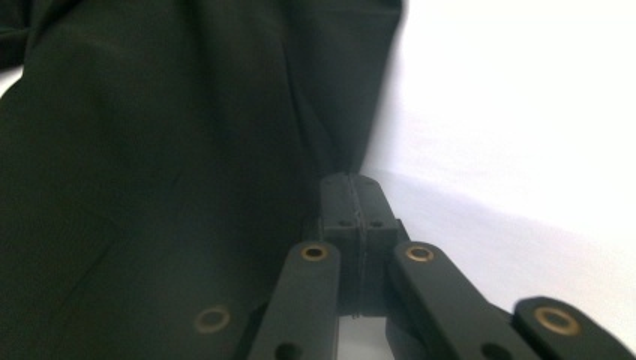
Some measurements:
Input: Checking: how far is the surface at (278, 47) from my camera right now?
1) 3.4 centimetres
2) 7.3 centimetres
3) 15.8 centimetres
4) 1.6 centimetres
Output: 3) 15.8 centimetres
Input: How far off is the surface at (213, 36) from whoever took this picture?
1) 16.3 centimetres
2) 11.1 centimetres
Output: 1) 16.3 centimetres
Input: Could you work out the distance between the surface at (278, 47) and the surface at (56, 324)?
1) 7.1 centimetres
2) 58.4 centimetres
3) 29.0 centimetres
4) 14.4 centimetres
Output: 4) 14.4 centimetres
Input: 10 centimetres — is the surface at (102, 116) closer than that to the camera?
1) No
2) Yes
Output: 1) No
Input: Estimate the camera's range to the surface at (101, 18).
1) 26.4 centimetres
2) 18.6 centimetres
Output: 2) 18.6 centimetres
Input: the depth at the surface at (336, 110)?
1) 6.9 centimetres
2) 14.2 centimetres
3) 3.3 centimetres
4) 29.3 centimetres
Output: 2) 14.2 centimetres
